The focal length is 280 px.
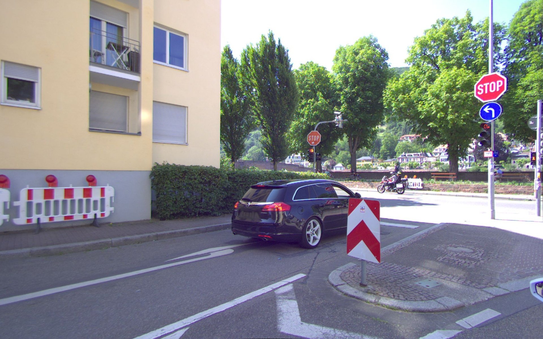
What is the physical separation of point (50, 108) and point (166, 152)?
3.80 meters

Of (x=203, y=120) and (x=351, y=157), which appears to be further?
(x=351, y=157)

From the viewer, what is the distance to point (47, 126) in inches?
281

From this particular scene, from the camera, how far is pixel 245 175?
35.1 ft

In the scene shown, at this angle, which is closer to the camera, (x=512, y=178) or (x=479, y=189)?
(x=479, y=189)

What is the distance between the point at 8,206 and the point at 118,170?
2.49m

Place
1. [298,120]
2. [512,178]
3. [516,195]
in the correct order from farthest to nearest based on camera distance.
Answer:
1. [298,120]
2. [512,178]
3. [516,195]

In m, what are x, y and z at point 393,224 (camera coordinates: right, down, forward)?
(3.73, 1.57, 8.64)

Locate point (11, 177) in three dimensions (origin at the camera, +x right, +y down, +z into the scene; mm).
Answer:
(-6261, 137, 6659)

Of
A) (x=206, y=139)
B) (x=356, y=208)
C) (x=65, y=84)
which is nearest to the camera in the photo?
(x=356, y=208)

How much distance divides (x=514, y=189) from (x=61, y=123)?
2731 centimetres

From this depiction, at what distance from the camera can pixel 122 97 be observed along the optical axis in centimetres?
950

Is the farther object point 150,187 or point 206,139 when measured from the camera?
point 206,139

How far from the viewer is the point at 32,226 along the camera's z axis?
22.7 ft

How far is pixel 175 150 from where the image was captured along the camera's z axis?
10.7 metres

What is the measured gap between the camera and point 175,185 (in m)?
8.74

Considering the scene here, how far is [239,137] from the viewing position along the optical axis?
22.8 meters

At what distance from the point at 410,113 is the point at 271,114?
16.9 metres

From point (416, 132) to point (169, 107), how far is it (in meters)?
28.6

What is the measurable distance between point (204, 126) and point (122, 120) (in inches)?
122

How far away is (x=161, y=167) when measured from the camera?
27.5 ft

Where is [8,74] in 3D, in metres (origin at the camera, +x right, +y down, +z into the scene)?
(-6.36, -2.24, 6.67)

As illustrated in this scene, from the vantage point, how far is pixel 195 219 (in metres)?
8.69
